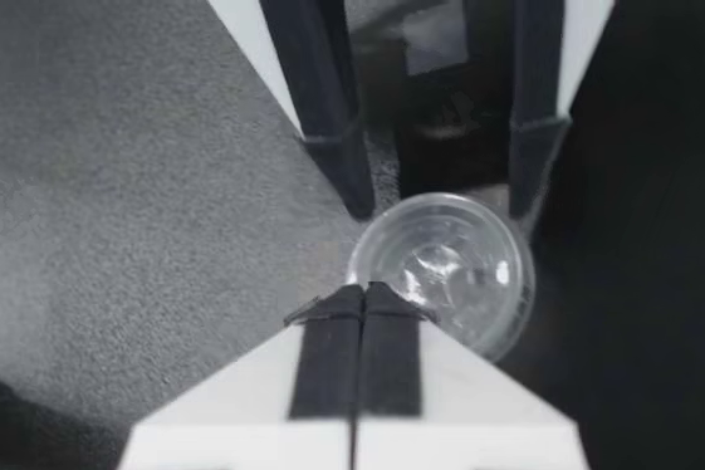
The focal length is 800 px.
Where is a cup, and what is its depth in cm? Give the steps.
Location: (453, 277)
Edge pixels: (373, 221), (530, 306)
Span in pixels = √((530 - 373)² + (306 - 221)²) = 179 px
Real span ≈ 4.5 cm
Distance from the camera = focal length × real span / span in pixels = 800 × 4.5 / 179 = 20.1 cm
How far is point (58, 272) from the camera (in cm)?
28.5
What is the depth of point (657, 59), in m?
0.222
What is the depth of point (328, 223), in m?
0.247
